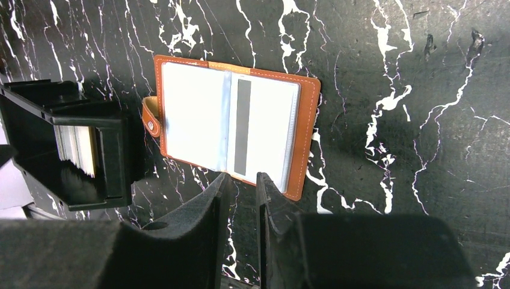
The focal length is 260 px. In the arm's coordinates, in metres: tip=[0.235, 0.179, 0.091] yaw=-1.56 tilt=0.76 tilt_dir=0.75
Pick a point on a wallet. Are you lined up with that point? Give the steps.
Wallet: at (229, 114)
Where the gripper would land if lowered straight down: (293, 144)
Offset right in the picture ≈ -0.060 m
Offset up in the picture ≈ 0.018 m
Picture right, in the arm's axes = (cos(yaw), sin(yaw)) = (cos(-1.56), sin(-1.56)) = (0.011, -1.000)
Picture up, in the arm's axes = (-sin(yaw), cos(yaw)) = (1.000, 0.011)
Move = offset right * picture right + offset up * picture up = -0.060 * (0.011, -1.000) + 0.018 * (1.000, 0.011) = (0.017, 0.060) m
New position = tip + move = (0.235, 0.179) + (0.017, 0.060) = (0.252, 0.239) m
Length of the move = sqrt(0.017^2 + 0.060^2) = 0.062 m
Lined up (within 0.02 m)? 0.062 >= 0.02, so no
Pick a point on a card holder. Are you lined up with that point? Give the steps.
Card holder: at (153, 115)
Where the gripper would land if lowered straight down: (293, 144)
Offset right in the picture ≈ -0.136 m
Offset up in the picture ≈ 0.011 m
Picture right, in the arm's axes = (cos(yaw), sin(yaw)) = (cos(-1.56), sin(-1.56)) = (0.011, -1.000)
Picture up, in the arm's axes = (-sin(yaw), cos(yaw)) = (1.000, 0.011)
Move = offset right * picture right + offset up * picture up = -0.136 * (0.011, -1.000) + 0.011 * (1.000, 0.011) = (0.010, 0.136) m
New position = tip + move = (0.235, 0.179) + (0.010, 0.136) = (0.245, 0.315) m
Length of the move = sqrt(0.010^2 + 0.136^2) = 0.136 m
Lined up (within 0.02 m)? 0.136 >= 0.02, so no
